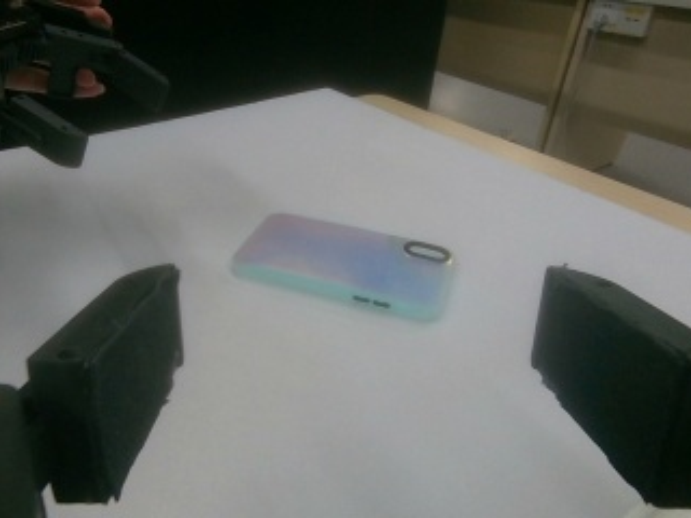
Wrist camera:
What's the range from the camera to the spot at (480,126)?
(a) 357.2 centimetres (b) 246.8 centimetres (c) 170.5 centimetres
(b)
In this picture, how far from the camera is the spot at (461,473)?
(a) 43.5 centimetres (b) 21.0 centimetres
(b)
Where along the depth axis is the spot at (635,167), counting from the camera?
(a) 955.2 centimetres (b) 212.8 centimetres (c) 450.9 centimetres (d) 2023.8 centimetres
(b)
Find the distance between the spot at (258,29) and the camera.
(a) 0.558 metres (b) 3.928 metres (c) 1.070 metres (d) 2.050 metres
(c)
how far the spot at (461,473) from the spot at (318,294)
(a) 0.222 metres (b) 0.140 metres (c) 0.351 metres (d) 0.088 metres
(b)
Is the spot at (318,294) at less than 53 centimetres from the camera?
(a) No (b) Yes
(b)
